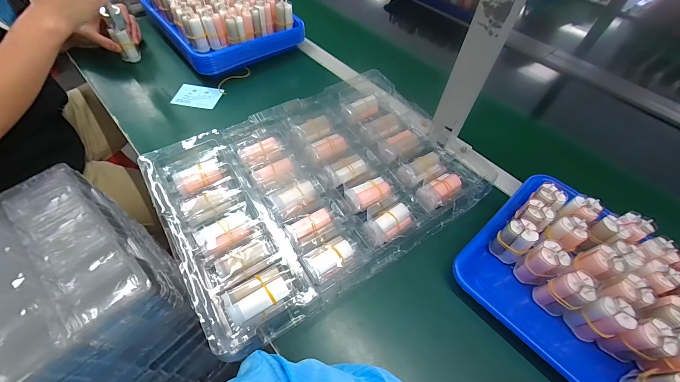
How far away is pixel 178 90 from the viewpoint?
0.59 metres

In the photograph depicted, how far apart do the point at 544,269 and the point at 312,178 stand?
1.008 feet

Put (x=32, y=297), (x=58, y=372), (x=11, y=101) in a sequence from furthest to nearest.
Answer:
(x=11, y=101), (x=32, y=297), (x=58, y=372)

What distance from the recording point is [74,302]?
0.39 meters

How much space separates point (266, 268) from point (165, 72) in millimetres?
516

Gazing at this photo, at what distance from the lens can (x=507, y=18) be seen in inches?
13.86

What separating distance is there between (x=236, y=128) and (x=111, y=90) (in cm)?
31.7

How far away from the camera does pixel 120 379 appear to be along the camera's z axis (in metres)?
0.45

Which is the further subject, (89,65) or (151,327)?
(89,65)

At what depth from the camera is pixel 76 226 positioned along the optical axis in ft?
1.48

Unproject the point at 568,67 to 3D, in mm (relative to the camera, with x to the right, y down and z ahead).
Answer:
(705, -380, 928)

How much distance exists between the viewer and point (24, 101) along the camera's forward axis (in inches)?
17.92

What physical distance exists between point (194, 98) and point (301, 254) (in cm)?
40.0

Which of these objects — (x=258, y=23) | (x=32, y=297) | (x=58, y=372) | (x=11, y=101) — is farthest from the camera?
(x=258, y=23)

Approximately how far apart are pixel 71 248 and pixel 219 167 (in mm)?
241

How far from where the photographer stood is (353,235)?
38.3 centimetres

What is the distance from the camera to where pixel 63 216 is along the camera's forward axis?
0.46 metres

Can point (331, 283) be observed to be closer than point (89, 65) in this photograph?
Yes

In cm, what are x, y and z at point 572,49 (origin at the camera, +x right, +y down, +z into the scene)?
(91.0, -55.3, 117.6)

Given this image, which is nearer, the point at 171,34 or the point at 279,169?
the point at 279,169

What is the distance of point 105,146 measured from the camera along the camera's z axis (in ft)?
2.59

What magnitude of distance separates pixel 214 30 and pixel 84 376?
59.5cm

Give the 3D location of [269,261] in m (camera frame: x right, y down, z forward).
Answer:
(-0.085, 0.085, 0.363)
